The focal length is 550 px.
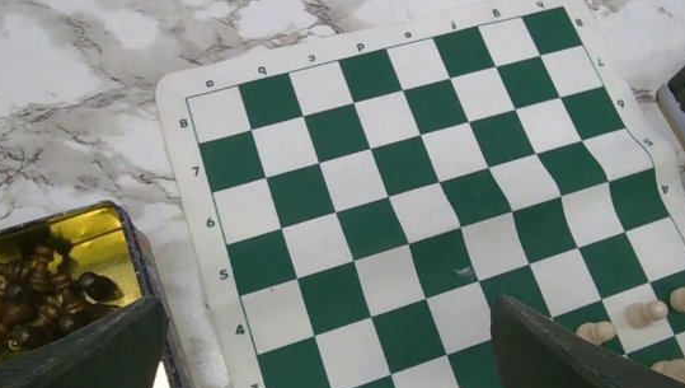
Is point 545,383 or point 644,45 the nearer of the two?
point 545,383

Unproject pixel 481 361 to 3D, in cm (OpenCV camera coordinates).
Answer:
(8.6, 10.4, 33.2)

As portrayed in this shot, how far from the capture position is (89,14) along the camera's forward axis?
412mm

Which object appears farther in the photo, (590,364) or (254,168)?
(254,168)

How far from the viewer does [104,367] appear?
11.1 centimetres

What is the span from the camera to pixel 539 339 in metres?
0.110

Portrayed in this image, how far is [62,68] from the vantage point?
15.51 inches

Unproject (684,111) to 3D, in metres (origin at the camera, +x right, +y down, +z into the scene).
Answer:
(0.244, -0.059, 0.392)

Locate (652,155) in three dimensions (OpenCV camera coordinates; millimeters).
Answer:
(218, -26, 384)

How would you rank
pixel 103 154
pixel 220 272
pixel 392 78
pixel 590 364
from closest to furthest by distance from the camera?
pixel 590 364 < pixel 220 272 < pixel 103 154 < pixel 392 78

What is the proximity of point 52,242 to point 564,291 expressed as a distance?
321 mm

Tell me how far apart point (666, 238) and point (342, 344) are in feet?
0.767

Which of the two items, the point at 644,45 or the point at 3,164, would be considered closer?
the point at 3,164

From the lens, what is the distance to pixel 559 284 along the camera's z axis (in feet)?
1.159

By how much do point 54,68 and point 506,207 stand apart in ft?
1.074

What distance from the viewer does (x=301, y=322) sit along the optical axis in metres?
0.335

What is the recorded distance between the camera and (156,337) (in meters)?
0.142

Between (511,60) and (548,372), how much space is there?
350 mm

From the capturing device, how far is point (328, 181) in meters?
0.372

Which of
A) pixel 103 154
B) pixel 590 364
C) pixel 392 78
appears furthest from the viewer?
pixel 392 78

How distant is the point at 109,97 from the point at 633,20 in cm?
39.9

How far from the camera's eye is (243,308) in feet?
1.104

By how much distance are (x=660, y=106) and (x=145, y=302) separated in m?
0.406
